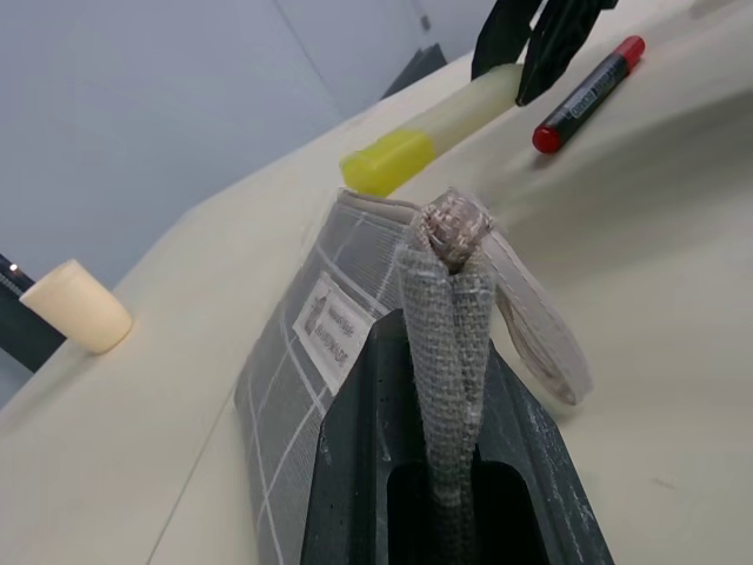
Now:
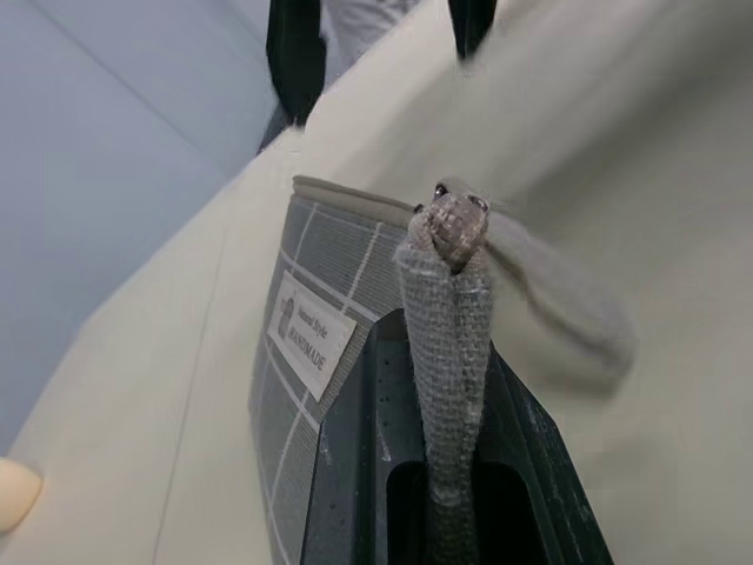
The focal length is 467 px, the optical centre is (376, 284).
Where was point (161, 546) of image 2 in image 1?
[235, 396]
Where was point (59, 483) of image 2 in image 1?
[146, 329]
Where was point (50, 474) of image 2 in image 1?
[138, 321]
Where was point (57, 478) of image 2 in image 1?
[144, 325]
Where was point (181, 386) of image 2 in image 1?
[277, 276]
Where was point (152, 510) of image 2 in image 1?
[231, 367]
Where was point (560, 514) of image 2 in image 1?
on the gripper
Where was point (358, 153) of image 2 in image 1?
hidden
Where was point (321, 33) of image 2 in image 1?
out of view
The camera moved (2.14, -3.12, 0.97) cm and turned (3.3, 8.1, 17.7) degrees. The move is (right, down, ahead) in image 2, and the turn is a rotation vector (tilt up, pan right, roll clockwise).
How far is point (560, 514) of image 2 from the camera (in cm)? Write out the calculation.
Match in image 1: it moves with the camera, so can't triangulate
Estimated depth ≈ 5.5 cm
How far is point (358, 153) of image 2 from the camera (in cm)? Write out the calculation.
Match in image 1: hidden, so can't triangulate
Estimated depth ≈ 39.9 cm
